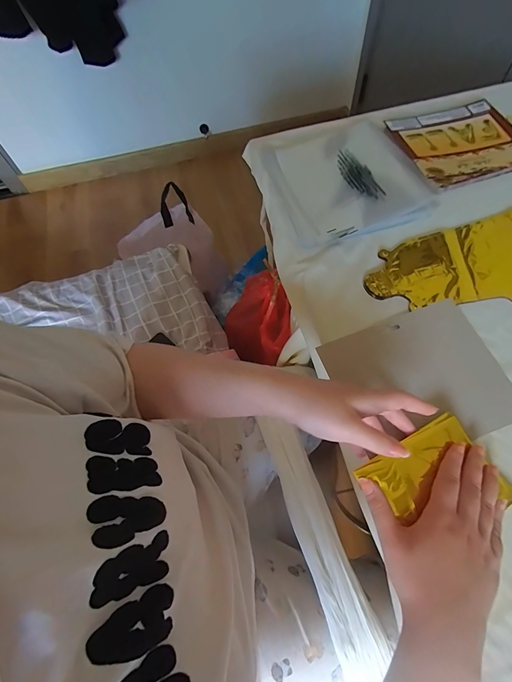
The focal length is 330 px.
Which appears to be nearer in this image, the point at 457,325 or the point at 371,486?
the point at 371,486

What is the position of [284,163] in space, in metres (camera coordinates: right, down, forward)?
(0.046, -0.279, 0.527)

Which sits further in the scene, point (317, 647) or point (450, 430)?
point (317, 647)

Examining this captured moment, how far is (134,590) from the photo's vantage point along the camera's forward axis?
0.220 m

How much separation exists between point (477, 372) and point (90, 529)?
1.368 feet

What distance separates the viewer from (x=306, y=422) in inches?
11.84

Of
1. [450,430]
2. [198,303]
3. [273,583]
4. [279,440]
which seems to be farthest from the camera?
[198,303]

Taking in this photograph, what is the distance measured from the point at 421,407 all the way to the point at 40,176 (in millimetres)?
2020

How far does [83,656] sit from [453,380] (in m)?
0.406

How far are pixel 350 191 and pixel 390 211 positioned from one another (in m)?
0.071

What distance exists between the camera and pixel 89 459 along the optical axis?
234 mm

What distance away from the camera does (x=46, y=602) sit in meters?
0.166

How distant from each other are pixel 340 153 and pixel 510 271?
319 mm

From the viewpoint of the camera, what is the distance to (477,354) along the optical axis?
1.304ft

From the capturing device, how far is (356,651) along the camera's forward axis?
41.1 centimetres

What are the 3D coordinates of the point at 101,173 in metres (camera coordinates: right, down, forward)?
(-0.780, -0.853, 1.724)

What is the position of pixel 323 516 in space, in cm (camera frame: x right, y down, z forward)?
(10.2, 26.7, 49.5)

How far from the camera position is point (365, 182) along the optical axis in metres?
0.526

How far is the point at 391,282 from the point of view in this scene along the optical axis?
1.478 ft

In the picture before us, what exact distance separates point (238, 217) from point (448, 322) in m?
1.493

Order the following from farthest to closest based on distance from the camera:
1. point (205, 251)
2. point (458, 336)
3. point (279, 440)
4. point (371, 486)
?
point (205, 251)
point (279, 440)
point (458, 336)
point (371, 486)

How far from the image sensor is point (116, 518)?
8.95 inches

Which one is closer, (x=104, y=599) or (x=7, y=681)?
(x=7, y=681)
